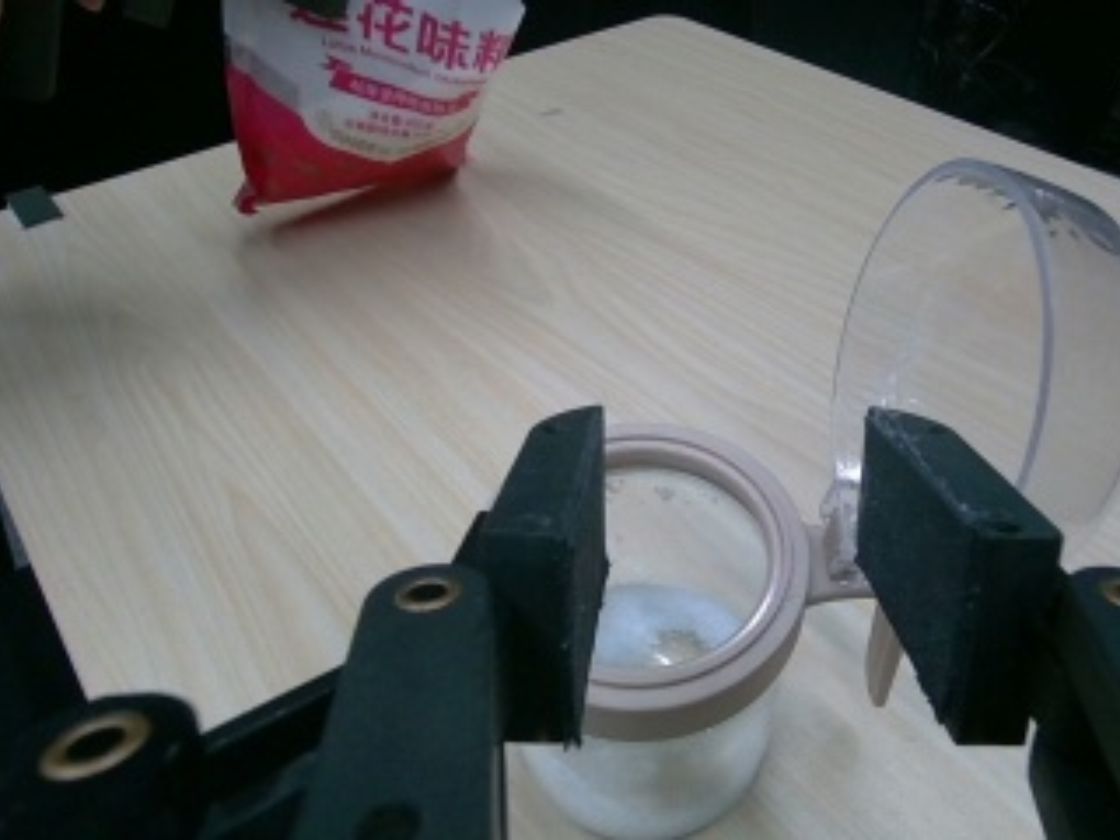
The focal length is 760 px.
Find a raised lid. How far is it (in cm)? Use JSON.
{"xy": [999, 330], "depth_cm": 15.8}
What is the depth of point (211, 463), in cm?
31.3
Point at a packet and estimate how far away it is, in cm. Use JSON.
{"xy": [365, 89], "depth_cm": 37.9}
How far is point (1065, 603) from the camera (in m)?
0.068
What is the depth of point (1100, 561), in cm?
28.6
